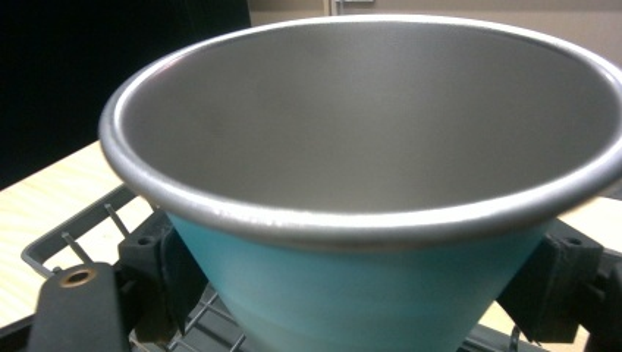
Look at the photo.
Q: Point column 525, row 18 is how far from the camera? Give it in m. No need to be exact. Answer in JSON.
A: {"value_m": 1.20}
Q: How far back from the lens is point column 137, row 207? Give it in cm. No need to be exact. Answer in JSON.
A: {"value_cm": 31}
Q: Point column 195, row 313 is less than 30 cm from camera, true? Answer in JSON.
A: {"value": true}
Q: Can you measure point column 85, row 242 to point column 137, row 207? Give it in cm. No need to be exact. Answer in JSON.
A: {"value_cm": 5}
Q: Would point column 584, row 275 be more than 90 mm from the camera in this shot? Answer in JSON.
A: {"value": false}
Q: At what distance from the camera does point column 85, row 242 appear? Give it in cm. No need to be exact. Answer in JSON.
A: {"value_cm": 27}
